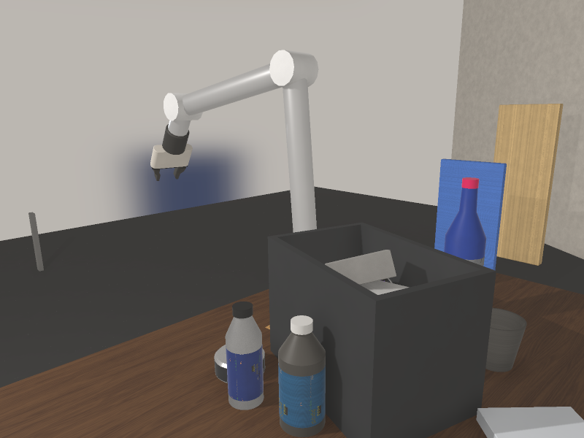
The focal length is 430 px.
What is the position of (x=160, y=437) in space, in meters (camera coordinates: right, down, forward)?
(-0.179, 0.298, 0.588)

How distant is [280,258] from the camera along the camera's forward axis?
709 millimetres

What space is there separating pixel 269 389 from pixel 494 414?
0.33 meters

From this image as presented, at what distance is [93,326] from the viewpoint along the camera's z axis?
251.6cm

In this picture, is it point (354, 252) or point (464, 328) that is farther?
point (354, 252)

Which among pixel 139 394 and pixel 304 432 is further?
pixel 139 394

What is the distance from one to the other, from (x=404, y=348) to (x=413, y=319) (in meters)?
0.04

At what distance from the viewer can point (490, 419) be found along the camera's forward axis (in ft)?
1.92

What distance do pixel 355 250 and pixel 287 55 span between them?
1.244 feet

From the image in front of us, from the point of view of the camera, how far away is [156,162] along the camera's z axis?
3.613 feet

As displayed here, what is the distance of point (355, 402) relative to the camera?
554mm

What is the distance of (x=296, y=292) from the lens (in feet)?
2.20

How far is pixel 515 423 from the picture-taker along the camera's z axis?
1.899ft

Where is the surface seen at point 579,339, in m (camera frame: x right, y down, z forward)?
(0.551, 0.231, 0.826)

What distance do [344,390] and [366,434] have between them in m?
0.06

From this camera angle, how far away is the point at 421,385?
55.5cm
